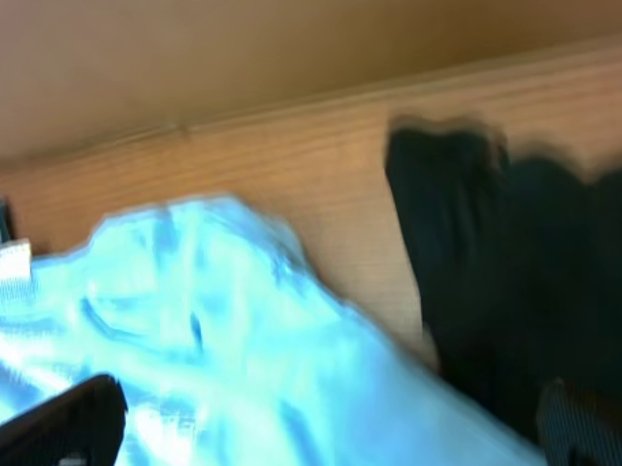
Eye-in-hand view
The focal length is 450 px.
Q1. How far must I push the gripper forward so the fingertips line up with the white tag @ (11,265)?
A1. 20.6 cm forward.

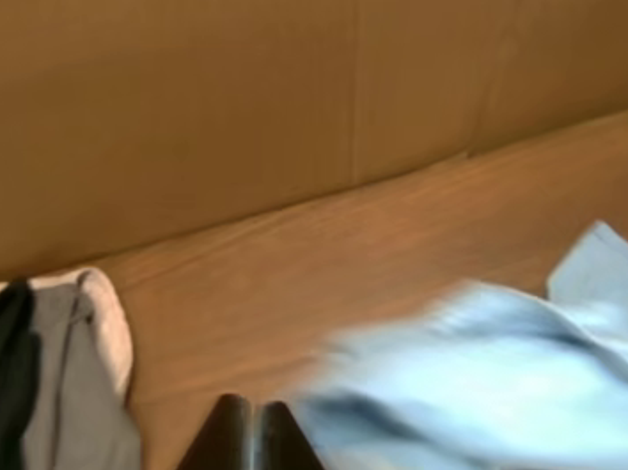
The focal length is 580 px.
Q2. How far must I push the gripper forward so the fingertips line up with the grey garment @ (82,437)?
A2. 26.1 cm forward.

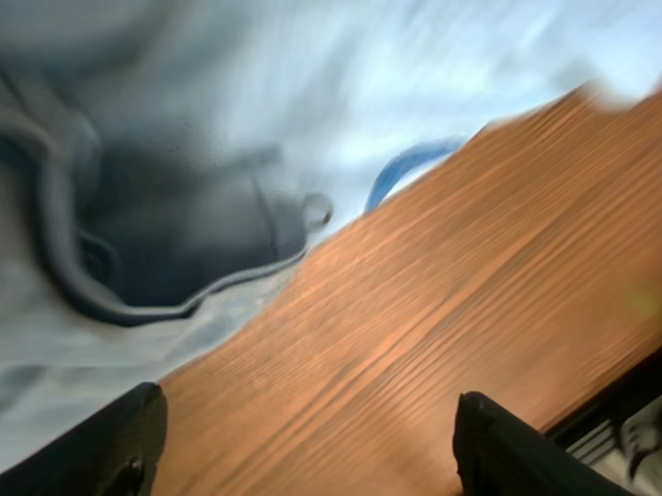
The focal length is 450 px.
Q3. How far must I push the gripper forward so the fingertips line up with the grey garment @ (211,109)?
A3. 7.7 cm forward.

